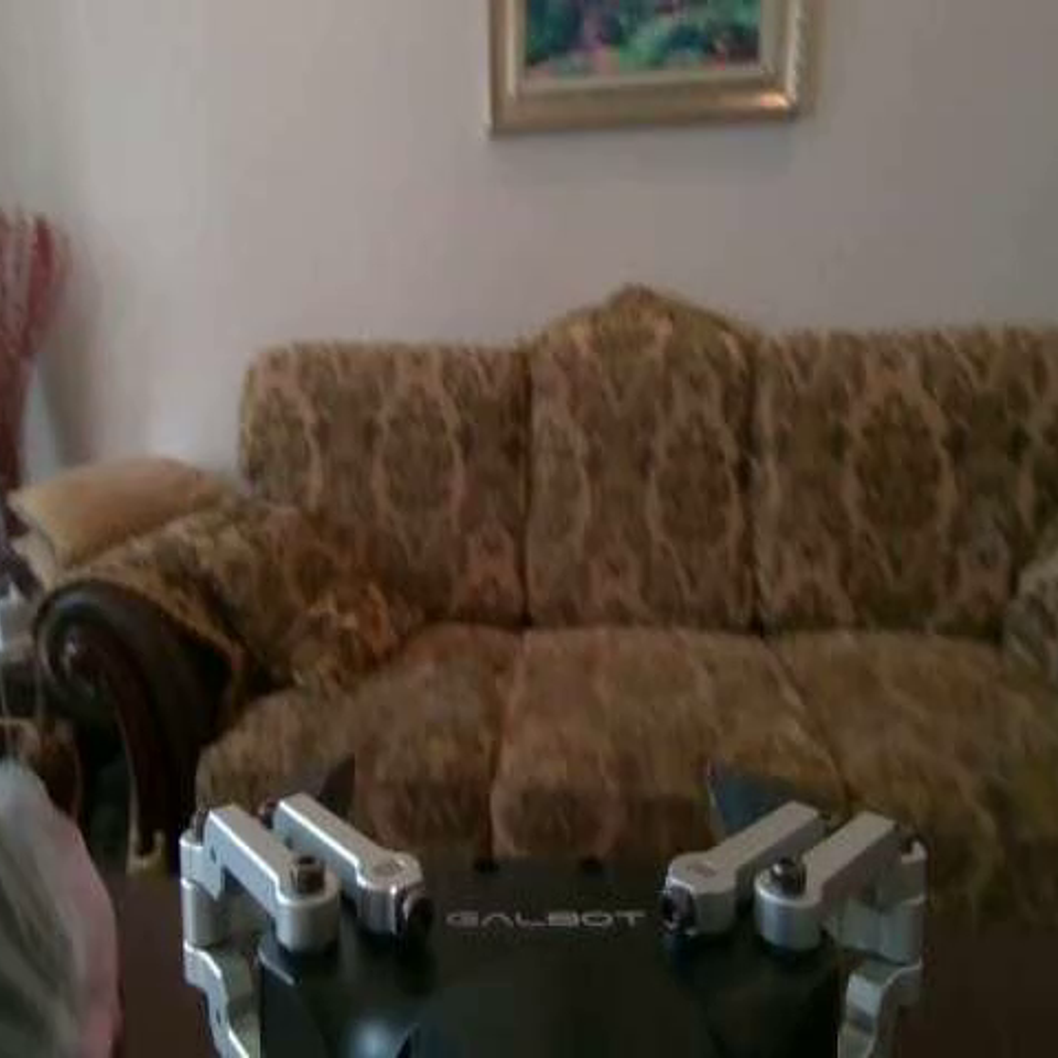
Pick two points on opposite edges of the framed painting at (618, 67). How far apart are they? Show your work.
Real size ≈ 79.7 cm
Opposite edges: (492, 67), (805, 67)
Size in the image = 805 - 492 = 313 px
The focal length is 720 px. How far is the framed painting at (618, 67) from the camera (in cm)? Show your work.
Depth = focal length * real size / size in the image = 720 * 79.7 / 313 = 183.3 cm
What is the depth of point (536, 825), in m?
1.16
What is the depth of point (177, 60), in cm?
204.4
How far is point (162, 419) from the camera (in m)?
2.21
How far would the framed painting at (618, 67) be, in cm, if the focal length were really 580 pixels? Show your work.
Depth = focal length * real size / size in the image = 580 * 79.7 / 313 = 147.7 cm
